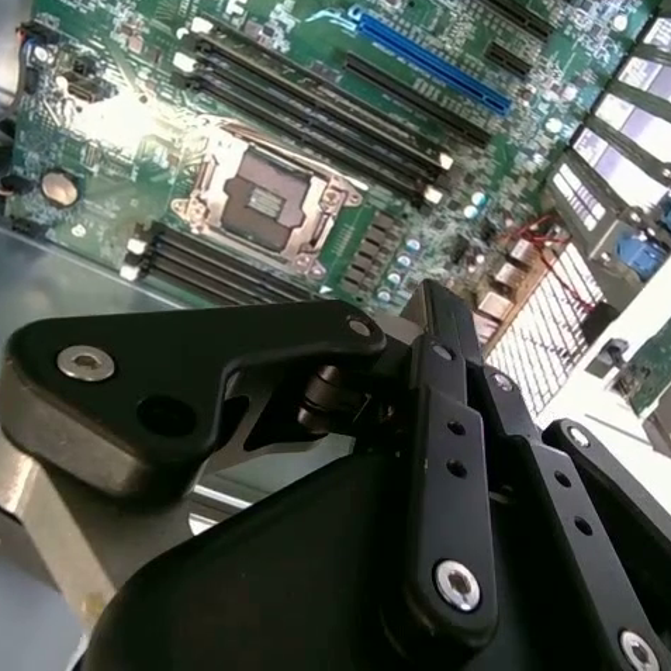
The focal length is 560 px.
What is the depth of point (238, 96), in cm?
30.7
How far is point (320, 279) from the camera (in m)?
0.365
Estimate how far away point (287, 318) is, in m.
0.101
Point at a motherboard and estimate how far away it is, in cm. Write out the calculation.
Position in the image: (310, 147)
Endpoints: (14, 154), (557, 154)
Apparent size = 557 - 14 = 543 px
Actual size ~ 32.1 cm
Distance from the camera = focal length * actual size / apparent size = 560 * 32.1 / 543 = 33.1 cm
